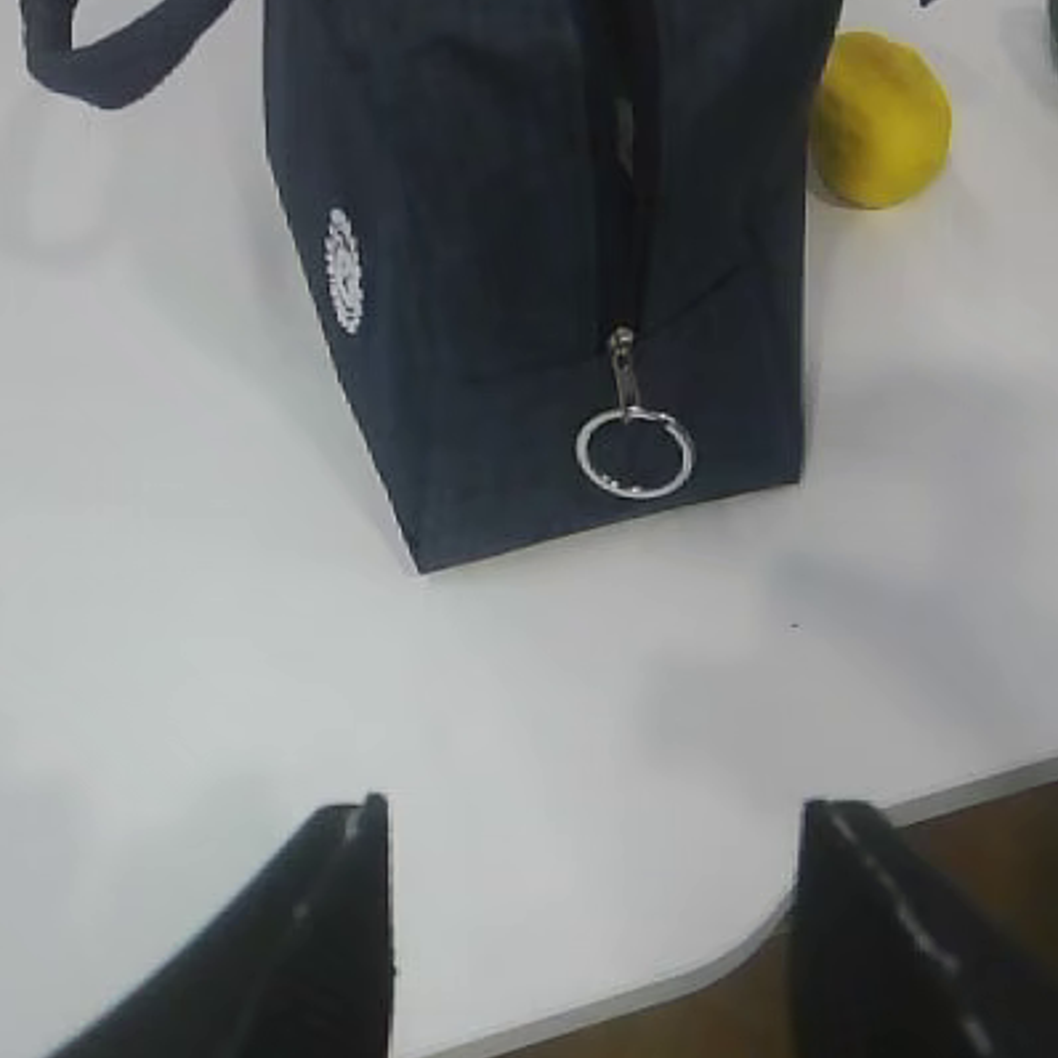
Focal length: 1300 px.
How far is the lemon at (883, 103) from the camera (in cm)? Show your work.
Real span ≈ 5.4 cm
Edges: (875, 209), (888, 39)
Span in pixels = sqrt((888 - 875)^2 + (209 - 39)^2) = 170 px
Depth = focal length * real span / span in pixels = 1300 * 5.4 / 170 = 41.3 cm
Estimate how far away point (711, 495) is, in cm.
35.6
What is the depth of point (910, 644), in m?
0.339
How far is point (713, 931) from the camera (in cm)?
29.2
